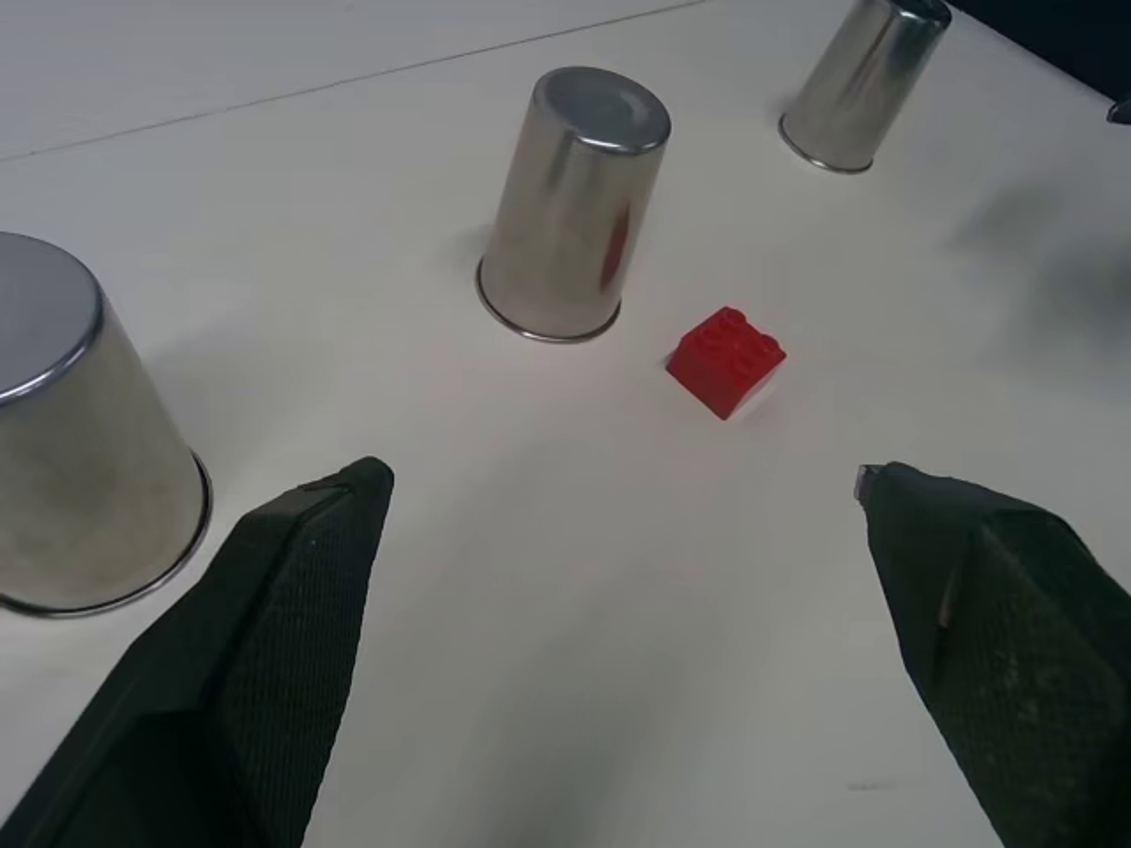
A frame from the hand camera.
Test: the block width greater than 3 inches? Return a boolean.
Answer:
false
